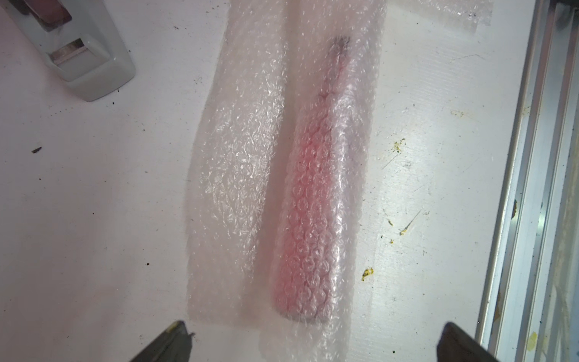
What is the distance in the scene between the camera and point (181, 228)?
23.6cm

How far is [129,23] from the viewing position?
0.252m

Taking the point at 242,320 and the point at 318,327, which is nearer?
the point at 318,327

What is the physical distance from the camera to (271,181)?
24.0 centimetres

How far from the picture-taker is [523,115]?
9.73 inches

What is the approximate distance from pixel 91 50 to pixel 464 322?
39.4 cm

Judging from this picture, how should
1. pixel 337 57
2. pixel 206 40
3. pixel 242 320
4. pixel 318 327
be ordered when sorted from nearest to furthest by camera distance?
pixel 318 327 < pixel 337 57 < pixel 242 320 < pixel 206 40

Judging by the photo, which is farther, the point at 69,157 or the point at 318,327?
the point at 69,157

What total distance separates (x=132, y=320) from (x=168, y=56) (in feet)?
0.731

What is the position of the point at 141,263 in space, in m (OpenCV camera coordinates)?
(-0.129, 0.068, 0.233)

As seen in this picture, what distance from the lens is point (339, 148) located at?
0.602 ft

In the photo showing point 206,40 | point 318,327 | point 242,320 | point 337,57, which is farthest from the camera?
point 206,40

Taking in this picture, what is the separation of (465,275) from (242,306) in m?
0.214

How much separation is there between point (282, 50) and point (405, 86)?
0.409 ft

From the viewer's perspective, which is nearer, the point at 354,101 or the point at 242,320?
the point at 354,101

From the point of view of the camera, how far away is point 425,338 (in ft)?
0.746

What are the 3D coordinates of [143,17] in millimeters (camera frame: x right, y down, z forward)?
(-132, -140, 253)

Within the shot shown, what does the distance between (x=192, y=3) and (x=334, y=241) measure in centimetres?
24.3

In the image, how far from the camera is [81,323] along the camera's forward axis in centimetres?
22.9

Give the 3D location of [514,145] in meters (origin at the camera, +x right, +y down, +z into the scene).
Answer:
(0.230, -0.034, 0.245)

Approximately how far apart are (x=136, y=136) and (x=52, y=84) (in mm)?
83

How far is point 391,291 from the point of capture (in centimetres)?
23.2

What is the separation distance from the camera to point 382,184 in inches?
9.48
